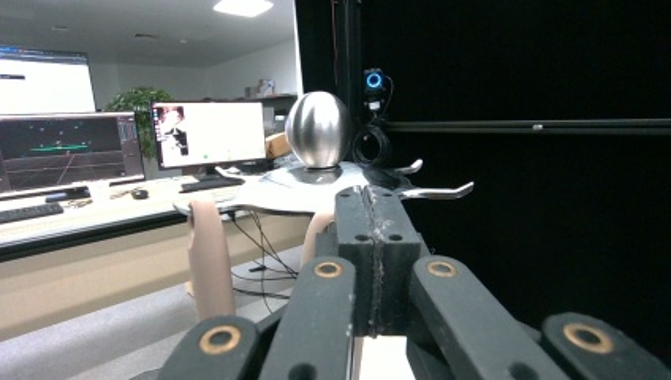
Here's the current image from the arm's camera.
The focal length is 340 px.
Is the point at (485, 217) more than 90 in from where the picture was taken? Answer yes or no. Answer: no
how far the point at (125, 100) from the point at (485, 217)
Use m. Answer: 3.526
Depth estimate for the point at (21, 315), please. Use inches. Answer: 48.5
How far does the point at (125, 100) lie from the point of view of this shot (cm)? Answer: 336.5
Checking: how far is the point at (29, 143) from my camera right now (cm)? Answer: 144.1
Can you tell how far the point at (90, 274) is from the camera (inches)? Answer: 52.9
